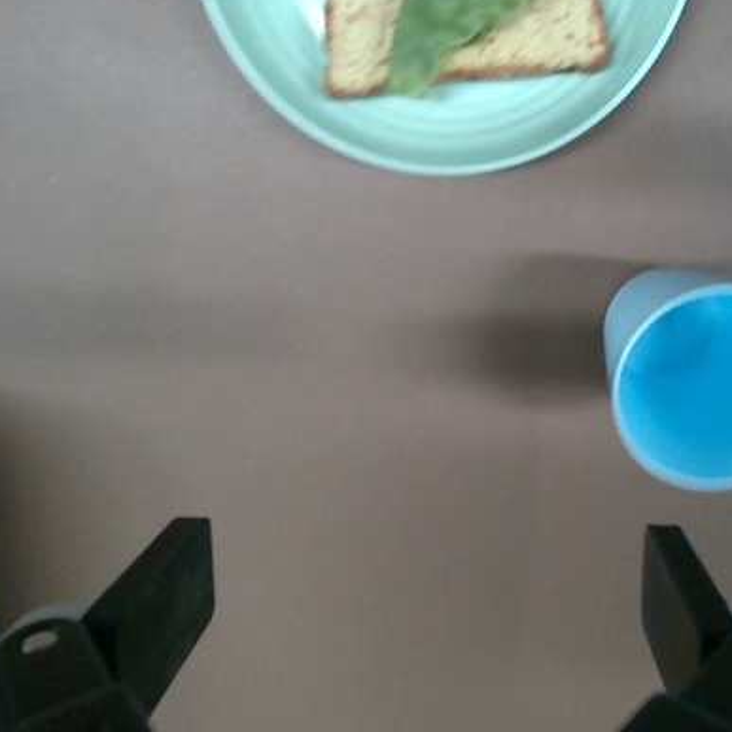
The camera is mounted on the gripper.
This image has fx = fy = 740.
To point right at the blue cup located at (715, 362), I need to shift 5 in right and 1 in up.
The along-axis distance from the fingertips to the blue cup located at (715, 362) works out to 7 in.
